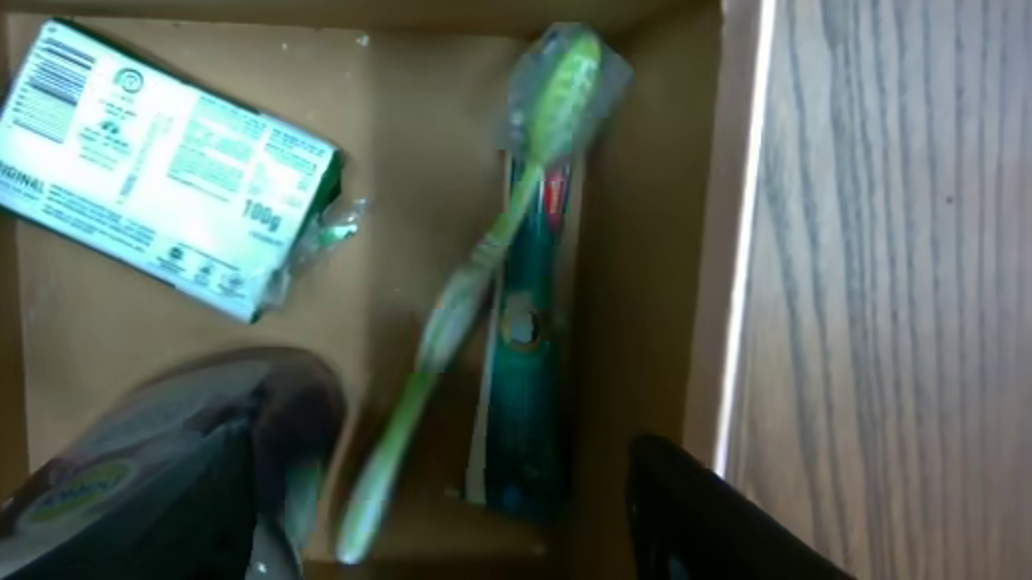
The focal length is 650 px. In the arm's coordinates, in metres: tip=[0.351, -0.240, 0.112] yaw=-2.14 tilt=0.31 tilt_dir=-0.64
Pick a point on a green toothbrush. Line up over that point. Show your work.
Green toothbrush: at (475, 280)
Spot straight below the gripper: (436, 270)
Offset right in the image ≈ 0.012 m
Offset up in the image ≈ -0.001 m
Image right, in the arm's axes = (cos(yaw), sin(yaw)) = (cos(-2.14), sin(-2.14)) = (-0.539, -0.842)
Image up, in the arm's axes = (-sin(yaw), cos(yaw)) = (0.842, -0.539)
Move = offset right · image right + offset up · image up = 0.012 · (-0.539, -0.842) + (-0.001) · (0.842, -0.539) = (-0.007, -0.010) m
Target = tip + move = (0.351, -0.240) + (-0.007, -0.010) = (0.344, -0.250) m
Distance to move = √((-0.007)² + (-0.010)²) = 0.012 m
Lined up before the move (within 0.02 m)? 0.012 < 0.02, so yes
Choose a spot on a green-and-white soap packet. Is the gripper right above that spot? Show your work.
Green-and-white soap packet: at (150, 162)
Spot straight below the gripper: (436, 270)
Offset right in the image ≈ -0.079 m
Offset up in the image ≈ 0.036 m
Image right, in the arm's axes = (cos(yaw), sin(yaw)) = (cos(-2.14), sin(-2.14)) = (-0.539, -0.842)
Image up, in the arm's axes = (-sin(yaw), cos(yaw)) = (0.842, -0.539)
Move = offset right · image right + offset up · image up = -0.079 · (-0.539, -0.842) + 0.036 · (0.842, -0.539) = (0.073, 0.047) m
Target = tip + move = (0.351, -0.240) + (0.073, 0.047) = (0.424, -0.193) m
Distance to move = √(0.073² + 0.047²) = 0.087 m
Lined up (within 0.02 m)? 0.087 ≥ 0.02, so no
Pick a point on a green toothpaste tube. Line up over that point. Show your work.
Green toothpaste tube: at (528, 369)
Spot straight below the gripper: (436, 270)
Offset right in the image ≈ 0.029 m
Offset up in the image ≈ -0.027 m
Image right, in the arm's axes = (cos(yaw), sin(yaw)) = (cos(-2.14), sin(-2.14)) = (-0.539, -0.842)
Image up, in the arm's axes = (-sin(yaw), cos(yaw)) = (0.842, -0.539)
Move = offset right · image right + offset up · image up = 0.029 · (-0.539, -0.842) + (-0.027) · (0.842, -0.539) = (-0.038, -0.010) m
Target = tip + move = (0.351, -0.240) + (-0.038, -0.010) = (0.313, -0.250) m
Distance to move = √((-0.038)² + (-0.010)²) = 0.039 m
Lined up before the move (within 0.02 m)? 0.039 ≥ 0.02, so no
